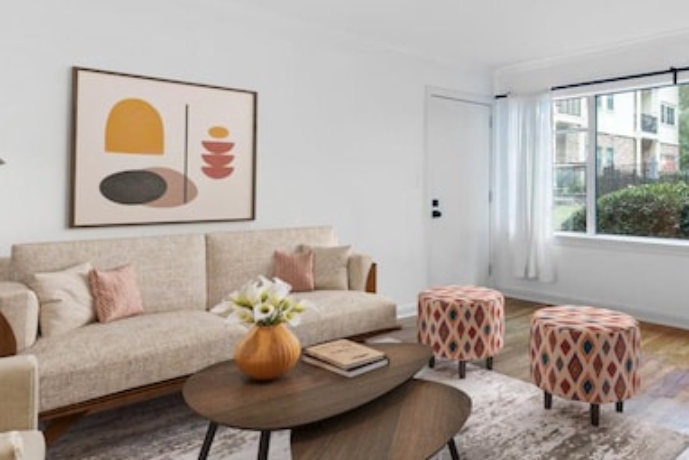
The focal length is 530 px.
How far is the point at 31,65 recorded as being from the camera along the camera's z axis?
3321mm

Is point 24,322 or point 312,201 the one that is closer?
point 24,322

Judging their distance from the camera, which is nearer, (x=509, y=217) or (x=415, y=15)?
(x=415, y=15)

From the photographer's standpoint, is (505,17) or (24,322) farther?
(505,17)

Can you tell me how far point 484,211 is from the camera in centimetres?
569

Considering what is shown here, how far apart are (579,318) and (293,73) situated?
2836 millimetres

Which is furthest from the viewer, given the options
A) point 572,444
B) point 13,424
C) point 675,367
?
point 675,367

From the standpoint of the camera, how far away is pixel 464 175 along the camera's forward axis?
5.45m

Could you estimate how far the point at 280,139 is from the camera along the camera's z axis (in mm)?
4231

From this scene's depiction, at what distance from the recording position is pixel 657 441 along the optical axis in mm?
2398

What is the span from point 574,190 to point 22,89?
4.62 metres

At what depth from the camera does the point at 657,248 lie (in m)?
4.39

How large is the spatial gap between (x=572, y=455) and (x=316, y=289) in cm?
208

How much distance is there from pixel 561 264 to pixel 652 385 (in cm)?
215

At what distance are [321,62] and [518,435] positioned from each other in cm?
319

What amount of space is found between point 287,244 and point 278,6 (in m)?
1.76

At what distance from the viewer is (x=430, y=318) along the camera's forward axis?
3.37m

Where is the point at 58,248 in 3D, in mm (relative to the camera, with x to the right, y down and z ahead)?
(-1569, 88, 3233)

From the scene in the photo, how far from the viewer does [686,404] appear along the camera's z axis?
2.80 meters

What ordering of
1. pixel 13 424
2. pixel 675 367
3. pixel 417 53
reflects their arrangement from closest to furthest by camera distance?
pixel 13 424
pixel 675 367
pixel 417 53

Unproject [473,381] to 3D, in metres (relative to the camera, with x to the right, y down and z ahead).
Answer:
(0.81, 0.93, 3.25)

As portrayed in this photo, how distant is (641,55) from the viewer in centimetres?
437

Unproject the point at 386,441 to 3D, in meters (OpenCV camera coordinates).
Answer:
(0.16, 0.71, 1.84)
